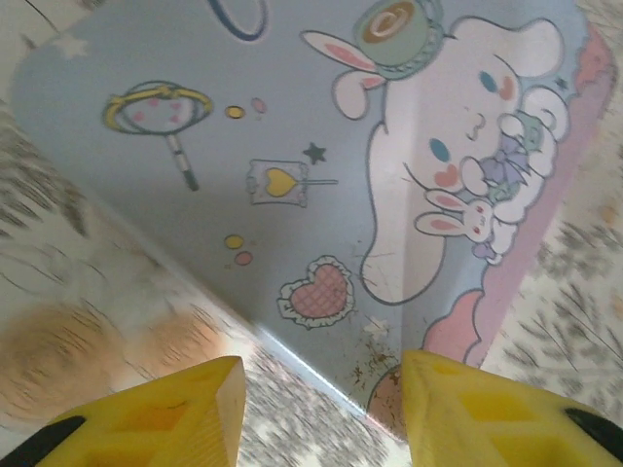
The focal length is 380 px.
Input: Compared with the jaws, is the bare flowered table cover at (76, 281) on the left or the right?
Output: left
Input: how far in front of the tool tip is the bare flowered table cover at (76, 281), along the approach
Output: roughly 4.5 cm
